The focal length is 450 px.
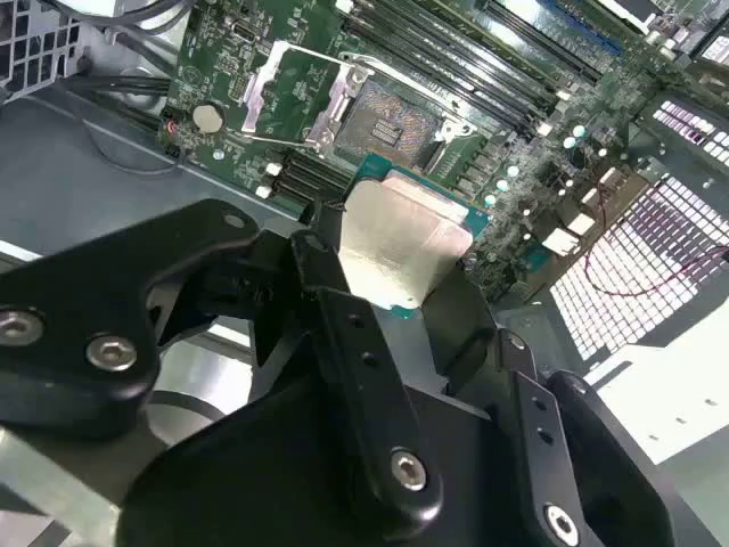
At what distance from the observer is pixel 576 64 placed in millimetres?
278

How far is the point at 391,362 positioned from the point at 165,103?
29.9 centimetres

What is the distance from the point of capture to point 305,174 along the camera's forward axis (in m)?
0.334

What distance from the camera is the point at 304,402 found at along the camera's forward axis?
7.3 cm

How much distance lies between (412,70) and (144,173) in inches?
7.42

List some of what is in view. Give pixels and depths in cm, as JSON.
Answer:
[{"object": "cpu", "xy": [394, 245], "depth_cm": 14.6}]

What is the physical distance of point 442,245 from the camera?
14.6cm

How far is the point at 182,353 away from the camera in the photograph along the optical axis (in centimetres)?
40.4

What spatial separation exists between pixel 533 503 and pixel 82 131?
0.342 m

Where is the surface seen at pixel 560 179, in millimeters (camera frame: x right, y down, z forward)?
(143, -66, 324)

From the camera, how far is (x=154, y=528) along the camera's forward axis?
0.049 metres

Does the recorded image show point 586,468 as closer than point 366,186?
Yes

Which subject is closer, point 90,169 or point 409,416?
point 409,416

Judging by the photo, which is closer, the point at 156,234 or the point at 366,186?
the point at 156,234

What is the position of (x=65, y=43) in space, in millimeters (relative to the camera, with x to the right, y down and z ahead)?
(-186, -143, 280)

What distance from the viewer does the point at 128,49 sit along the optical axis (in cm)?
30.4

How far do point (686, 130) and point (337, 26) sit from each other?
0.220m

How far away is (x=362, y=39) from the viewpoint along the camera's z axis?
10.98 inches
